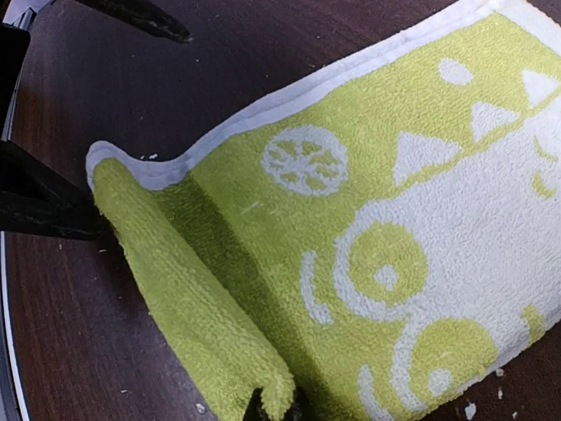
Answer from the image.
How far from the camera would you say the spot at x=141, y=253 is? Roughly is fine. The camera is 10 centimeters from the spot at x=141, y=253.
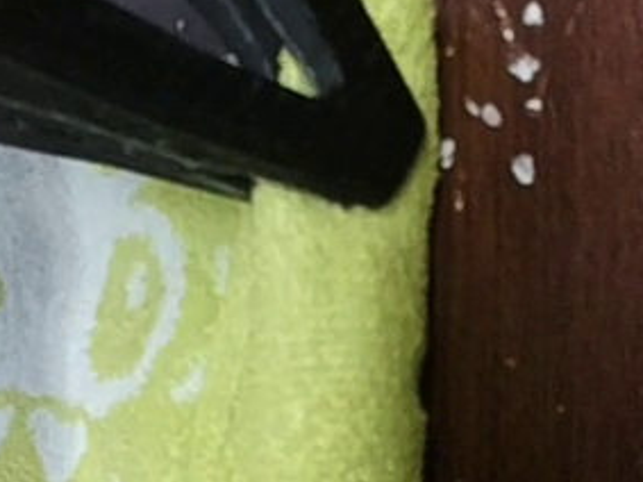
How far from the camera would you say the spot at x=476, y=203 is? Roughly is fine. The camera is 11 centimeters from the spot at x=476, y=203.
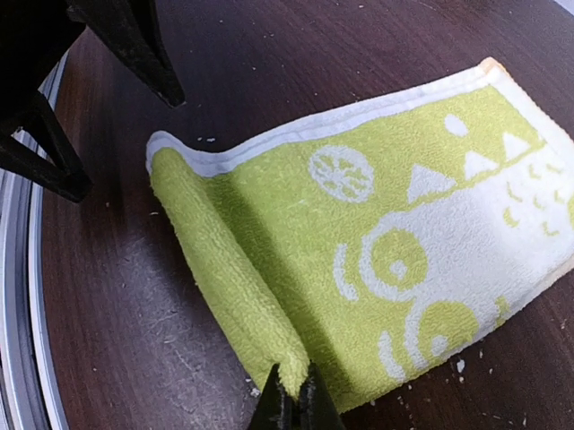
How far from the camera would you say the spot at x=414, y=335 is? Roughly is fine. The camera is 10 centimeters from the spot at x=414, y=335.
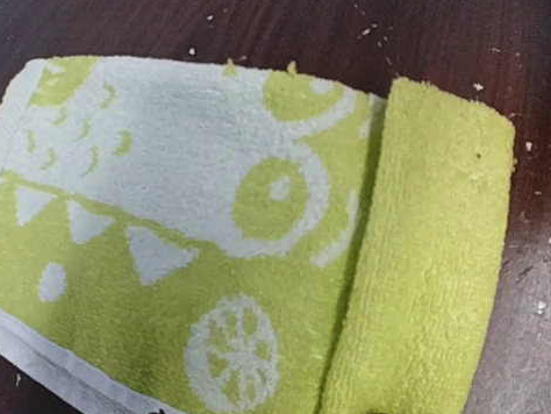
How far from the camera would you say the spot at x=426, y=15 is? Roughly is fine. The camera is 14 centimeters from the spot at x=426, y=15.
